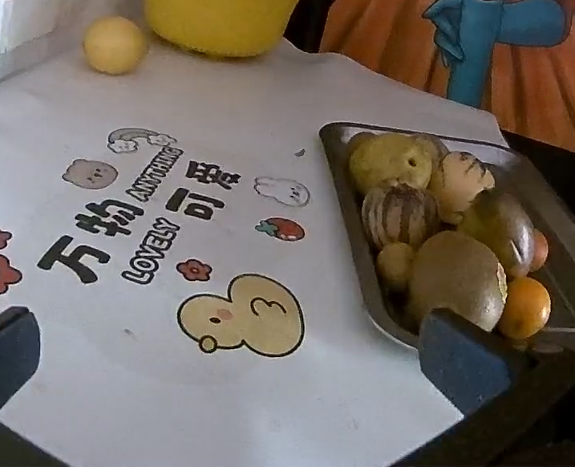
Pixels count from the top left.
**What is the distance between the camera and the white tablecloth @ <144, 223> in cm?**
33.8 cm

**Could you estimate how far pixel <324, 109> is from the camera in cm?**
59.2 cm

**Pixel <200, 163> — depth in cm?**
42.5 cm

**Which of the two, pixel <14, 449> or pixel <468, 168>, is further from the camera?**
Pixel <468, 168>

